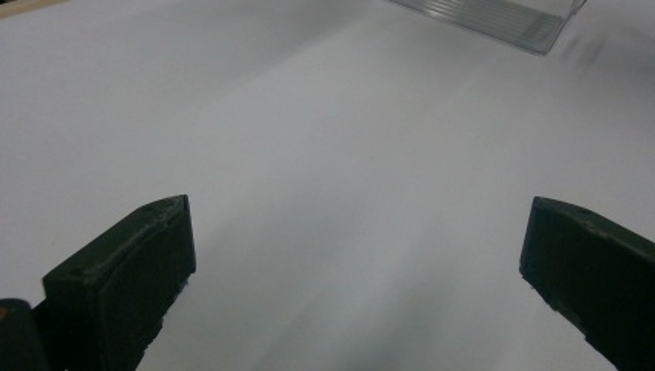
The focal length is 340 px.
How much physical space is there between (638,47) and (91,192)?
1.493 feet

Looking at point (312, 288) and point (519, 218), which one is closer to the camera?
point (312, 288)

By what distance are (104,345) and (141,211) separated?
3.0 cm

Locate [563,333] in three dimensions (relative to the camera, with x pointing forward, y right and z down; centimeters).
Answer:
(14.4, 10.2, 6.4)

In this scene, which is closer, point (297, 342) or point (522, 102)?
point (297, 342)

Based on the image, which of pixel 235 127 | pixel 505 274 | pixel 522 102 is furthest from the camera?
pixel 522 102

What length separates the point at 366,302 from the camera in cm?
14.8

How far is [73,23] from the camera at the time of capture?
285 millimetres

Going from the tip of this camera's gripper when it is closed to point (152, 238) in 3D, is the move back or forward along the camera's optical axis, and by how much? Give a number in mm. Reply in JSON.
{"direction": "back", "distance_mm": 45}

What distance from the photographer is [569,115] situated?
9.49 inches

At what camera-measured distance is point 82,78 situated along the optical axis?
239mm

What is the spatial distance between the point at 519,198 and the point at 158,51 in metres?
0.280

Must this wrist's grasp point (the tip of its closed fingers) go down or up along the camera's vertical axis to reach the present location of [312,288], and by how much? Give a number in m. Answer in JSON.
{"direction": "down", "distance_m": 0.039}

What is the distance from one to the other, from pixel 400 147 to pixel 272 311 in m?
0.124

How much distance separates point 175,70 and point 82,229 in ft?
0.456

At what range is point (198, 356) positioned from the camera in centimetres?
13.1

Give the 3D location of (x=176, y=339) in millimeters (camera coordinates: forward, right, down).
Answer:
(134, -61, 62)

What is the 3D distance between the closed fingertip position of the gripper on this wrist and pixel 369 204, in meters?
0.069

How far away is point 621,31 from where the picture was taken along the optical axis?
1.077 ft

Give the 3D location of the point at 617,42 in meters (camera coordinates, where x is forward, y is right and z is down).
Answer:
(0.314, 0.273, -0.135)

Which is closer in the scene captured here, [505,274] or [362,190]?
[505,274]

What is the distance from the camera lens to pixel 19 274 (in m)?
0.148

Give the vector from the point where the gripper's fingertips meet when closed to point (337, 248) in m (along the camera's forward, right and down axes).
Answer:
(0.051, -0.005, 0.023)

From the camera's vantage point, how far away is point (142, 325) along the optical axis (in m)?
0.066

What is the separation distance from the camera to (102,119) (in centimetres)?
21.2

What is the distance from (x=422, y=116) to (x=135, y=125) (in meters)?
0.188

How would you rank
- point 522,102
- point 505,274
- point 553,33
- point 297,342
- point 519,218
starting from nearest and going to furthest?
1. point 297,342
2. point 505,274
3. point 519,218
4. point 522,102
5. point 553,33
